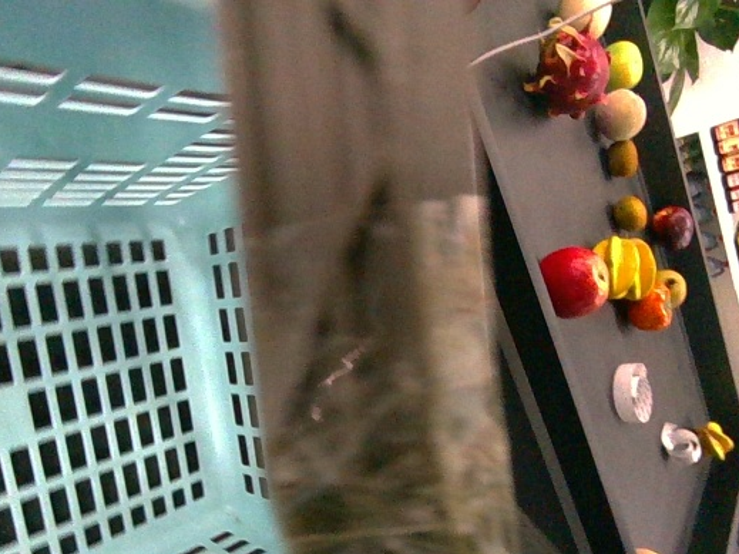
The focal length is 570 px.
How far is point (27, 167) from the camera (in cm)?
23.2
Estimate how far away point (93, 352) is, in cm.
33.0
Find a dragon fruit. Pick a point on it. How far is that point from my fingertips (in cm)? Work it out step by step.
Where the fingertips would meet: at (416, 452), depth ≈ 10.2 cm
Dragon fruit: at (573, 71), depth ≈ 78.0 cm
Forward = object depth - fingertip depth = 78.0 - 10.2 = 67.8 cm
Right of the fingertips ≈ 28.6 cm
Down from the fingertips ≈ -40.2 cm
Straight-line distance = √(forward² + right² + down²) = √(67.8² + 28.6² + (-40.2)²) = 83.9 cm
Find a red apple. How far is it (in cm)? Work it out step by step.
Location: (575, 274)
Edges: (566, 248), (589, 313)
Size in the image = √((589 - 566)² + (313 - 248)²) = 69 px
True size ≈ 9.2 cm
Depth = focal length × true size / size in the image = 570 × 9.2 / 69 = 76.0 cm
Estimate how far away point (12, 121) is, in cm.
19.4
